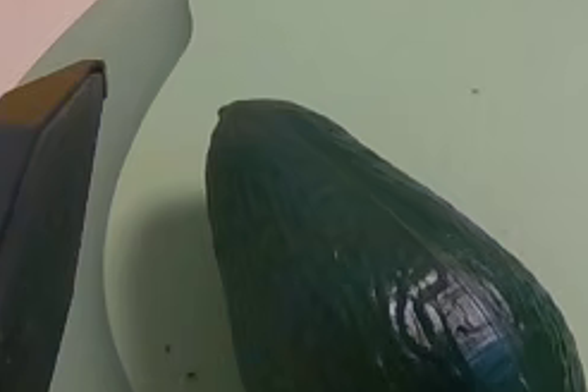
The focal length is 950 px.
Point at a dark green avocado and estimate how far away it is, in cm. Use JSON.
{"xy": [402, 354], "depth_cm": 14.3}
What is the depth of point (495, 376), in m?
0.14
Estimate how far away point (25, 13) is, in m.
0.26
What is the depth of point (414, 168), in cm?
23.1
